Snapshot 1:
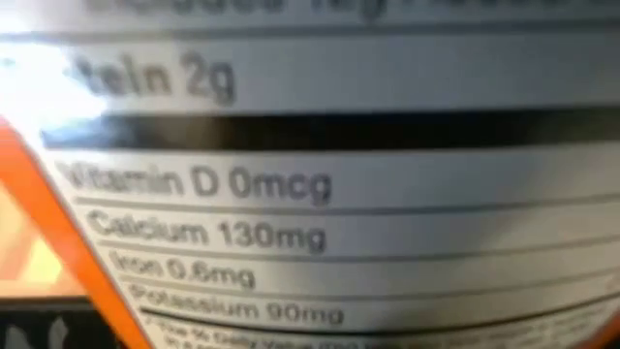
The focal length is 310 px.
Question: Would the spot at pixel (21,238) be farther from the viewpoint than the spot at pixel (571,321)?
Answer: yes

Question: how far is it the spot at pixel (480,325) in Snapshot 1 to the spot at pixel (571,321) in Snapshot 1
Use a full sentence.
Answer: The Euclidean distance from the spot at pixel (480,325) in Snapshot 1 to the spot at pixel (571,321) in Snapshot 1 measures 0.4 inches.

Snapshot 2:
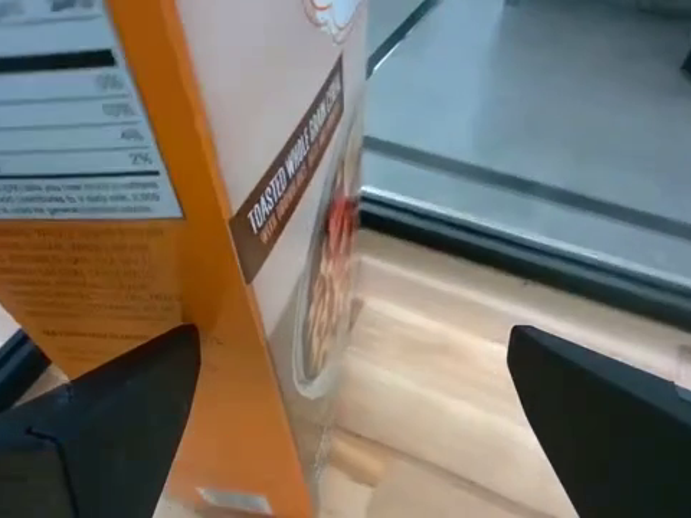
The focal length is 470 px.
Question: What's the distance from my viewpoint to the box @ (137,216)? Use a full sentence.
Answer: The range from the camera to the box @ (137,216) is 3.2 inches.

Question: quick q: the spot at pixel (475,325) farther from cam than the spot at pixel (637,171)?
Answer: no

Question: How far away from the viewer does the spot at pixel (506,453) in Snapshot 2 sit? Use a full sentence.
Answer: The spot at pixel (506,453) in Snapshot 2 appears at a camera distance of 9.5 inches.

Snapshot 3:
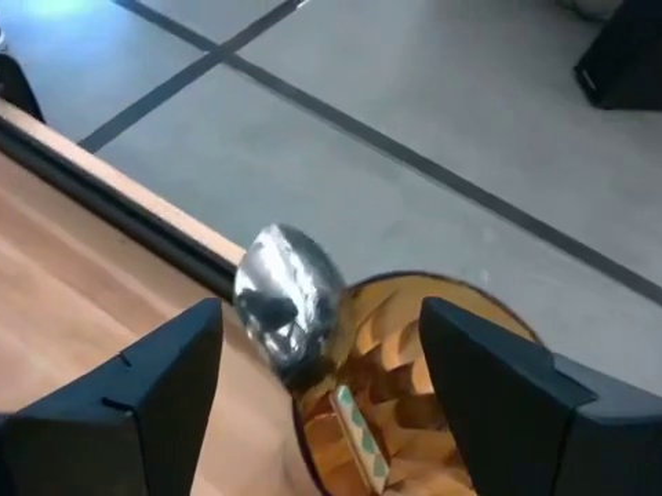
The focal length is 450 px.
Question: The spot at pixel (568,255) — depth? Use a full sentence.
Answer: The spot at pixel (568,255) lies at roughly 59.3 inches from the camera.

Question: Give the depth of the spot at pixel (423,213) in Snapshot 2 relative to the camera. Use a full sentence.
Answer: The estimated depth of the spot at pixel (423,213) in Snapshot 2 from the camera is 13.1 inches.

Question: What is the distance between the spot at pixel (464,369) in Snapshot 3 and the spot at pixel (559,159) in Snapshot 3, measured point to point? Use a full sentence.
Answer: Measured in 3D, the distance from the spot at pixel (464,369) in Snapshot 3 to the spot at pixel (559,159) in Snapshot 3 is 74.3 inches.

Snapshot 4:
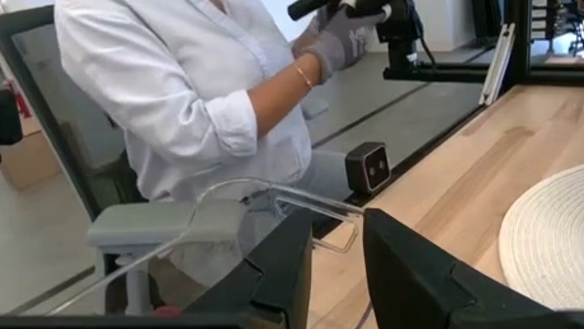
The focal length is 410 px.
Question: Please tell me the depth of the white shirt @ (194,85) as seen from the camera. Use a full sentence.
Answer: From the lens, the white shirt @ (194,85) is about 23.2 inches away.

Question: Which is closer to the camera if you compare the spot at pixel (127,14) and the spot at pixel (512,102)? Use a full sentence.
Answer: Of the two, the spot at pixel (127,14) and the spot at pixel (512,102), the one nearest the camera is the spot at pixel (127,14).

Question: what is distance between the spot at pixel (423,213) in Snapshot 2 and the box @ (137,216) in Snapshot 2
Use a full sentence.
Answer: The vector from the spot at pixel (423,213) in Snapshot 2 to the box @ (137,216) in Snapshot 2 has a length of 10.5 inches.

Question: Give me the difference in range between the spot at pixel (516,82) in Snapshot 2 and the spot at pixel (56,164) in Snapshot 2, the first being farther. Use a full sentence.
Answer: With the spot at pixel (56,164) in Snapshot 2 set to zero depth, the spot at pixel (516,82) in Snapshot 2 sits at 76.2 inches.

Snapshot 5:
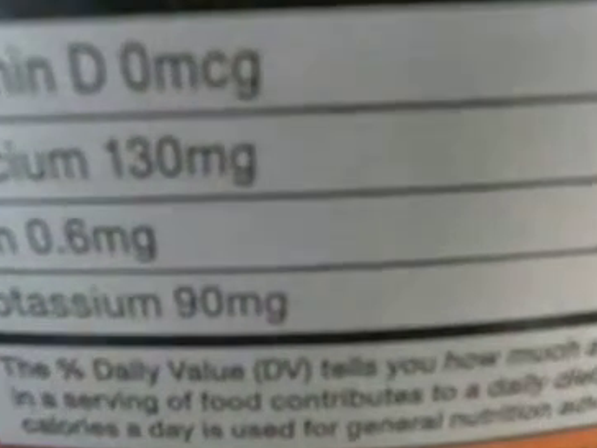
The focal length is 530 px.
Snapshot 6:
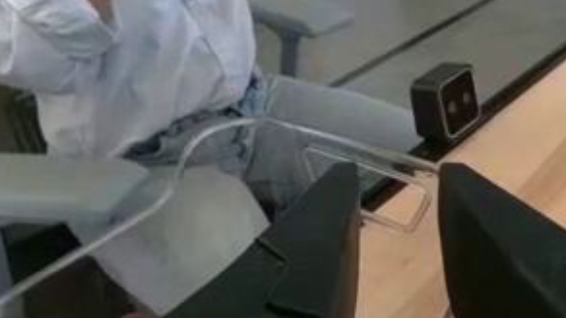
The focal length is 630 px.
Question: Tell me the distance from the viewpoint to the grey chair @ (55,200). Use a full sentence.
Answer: From the viewpoint of this photo, the grey chair @ (55,200) is 21.5 inches away.

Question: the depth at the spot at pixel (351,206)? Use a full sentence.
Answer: In this image, the depth of the spot at pixel (351,206) is roughly 3.5 inches.

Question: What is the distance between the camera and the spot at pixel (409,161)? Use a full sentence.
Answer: The spot at pixel (409,161) is at a depth of 18.8 inches.

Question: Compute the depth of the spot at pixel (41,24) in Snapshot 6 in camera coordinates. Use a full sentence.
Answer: The camera is separated from the spot at pixel (41,24) in Snapshot 6 by 21.8 inches.

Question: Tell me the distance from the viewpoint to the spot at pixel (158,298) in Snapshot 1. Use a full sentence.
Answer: The camera is separated from the spot at pixel (158,298) in Snapshot 1 by 1.4 inches.

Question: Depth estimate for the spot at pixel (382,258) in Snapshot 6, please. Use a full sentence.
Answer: The depth at the spot at pixel (382,258) in Snapshot 6 is 15.6 inches.

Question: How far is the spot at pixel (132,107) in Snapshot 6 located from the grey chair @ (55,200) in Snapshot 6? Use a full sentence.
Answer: The Euclidean distance from the spot at pixel (132,107) in Snapshot 6 to the grey chair @ (55,200) in Snapshot 6 measures 7.2 inches.

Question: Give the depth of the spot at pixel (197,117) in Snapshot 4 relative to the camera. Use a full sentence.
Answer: Along the camera's viewing axis, the spot at pixel (197,117) in Snapshot 4 is 21.2 inches out.

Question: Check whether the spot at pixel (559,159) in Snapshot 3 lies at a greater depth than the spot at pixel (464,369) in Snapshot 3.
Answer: yes

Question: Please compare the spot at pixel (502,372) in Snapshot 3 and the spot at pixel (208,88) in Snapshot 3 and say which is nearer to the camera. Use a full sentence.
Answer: Looking at the spot at pixel (502,372) in Snapshot 3 and the spot at pixel (208,88) in Snapshot 3, the camera sits closer to the spot at pixel (502,372) in Snapshot 3.

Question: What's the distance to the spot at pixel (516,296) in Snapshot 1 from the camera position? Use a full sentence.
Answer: In camera coordinates, the spot at pixel (516,296) in Snapshot 1 has a depth of 1.3 inches.

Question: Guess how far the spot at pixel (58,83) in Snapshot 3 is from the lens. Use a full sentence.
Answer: The distance from the camera to the spot at pixel (58,83) in Snapshot 3 is 60.1 inches.

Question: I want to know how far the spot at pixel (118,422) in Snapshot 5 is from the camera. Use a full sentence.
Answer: Looking through the camera, the spot at pixel (118,422) in Snapshot 5 is about 1.4 inches away.

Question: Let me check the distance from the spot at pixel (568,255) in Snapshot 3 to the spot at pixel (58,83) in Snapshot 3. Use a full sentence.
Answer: The distance separating the spot at pixel (568,255) in Snapshot 3 and the spot at pixel (58,83) in Snapshot 3 is roughly 72.7 inches.

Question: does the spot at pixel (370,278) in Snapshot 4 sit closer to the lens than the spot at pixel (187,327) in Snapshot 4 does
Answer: no

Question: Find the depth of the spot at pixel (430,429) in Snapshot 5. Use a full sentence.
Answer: The spot at pixel (430,429) in Snapshot 5 appears at a camera distance of 1.4 inches.

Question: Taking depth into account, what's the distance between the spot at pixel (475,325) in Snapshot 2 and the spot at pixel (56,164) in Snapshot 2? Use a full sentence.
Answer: From the spot at pixel (475,325) in Snapshot 2 to the spot at pixel (56,164) in Snapshot 2 it is 10.1 inches.

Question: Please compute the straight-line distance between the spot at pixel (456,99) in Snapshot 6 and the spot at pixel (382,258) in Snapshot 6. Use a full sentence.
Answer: The segment joining the spot at pixel (456,99) in Snapshot 6 and the spot at pixel (382,258) in Snapshot 6 has a length of 6.3 inches.

